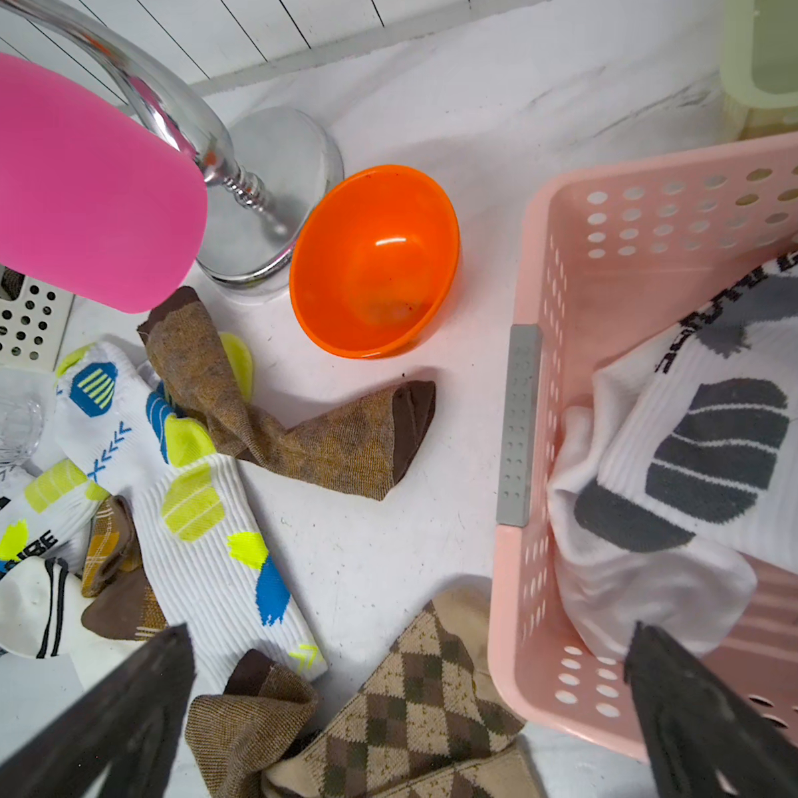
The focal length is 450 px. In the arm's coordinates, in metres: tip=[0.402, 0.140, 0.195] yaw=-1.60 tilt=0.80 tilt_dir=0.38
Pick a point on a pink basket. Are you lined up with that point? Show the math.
Pink basket: pixel (646, 234)
Going straight down, the gripper lands at: (497, 593)
Gap right in the picture ≈ 0.073 m
Gap up in the picture ≈ 0.156 m
Picture right, in the arm's axes = (cos(yaw), sin(yaw)) = (cos(-1.60), sin(-1.60)) = (-0.029, -1.000)
Picture up, in the arm's axes = (-sin(yaw), cos(yaw)) = (1.000, -0.029)
Move = gap right × picture right + gap up × picture up = 0.073 × (-0.029, -1.000) + 0.156 × (1.000, -0.029) = (0.154, -0.078) m
Target = tip + move = (0.402, 0.140) + (0.154, -0.078) = (0.556, 0.062) m
Length of the move = √(0.154² + (-0.078)²) = 0.173 m
Lined up (within 0.02 m)? 0.173 ≥ 0.02, so no
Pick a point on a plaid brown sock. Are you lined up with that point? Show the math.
Plaid brown sock: pixel (428, 719)
Going straight down, the gripper lands at: (497, 593)
Gap right in the picture ≈ -0.058 m
Gap up in the picture ≈ -0.075 m
Picture right, in the arm's axes = (cos(yaw), sin(yaw)) = (cos(-1.60), sin(-1.60)) = (-0.029, -1.000)
Picture up, in the arm's axes = (-sin(yaw), cos(yaw)) = (1.000, -0.029)
Move = gap right × picture right + gap up × picture up = -0.058 × (-0.029, -1.000) + (-0.075) × (1.000, -0.029) = (-0.073, 0.060) m
Target = tip + move = (0.402, 0.140) + (-0.073, 0.060) = (0.329, 0.200) m
Length of the move = √((-0.073)² + 0.060²) = 0.094 m
Lined up (within 0.02 m)? 0.094 ≥ 0.02, so no
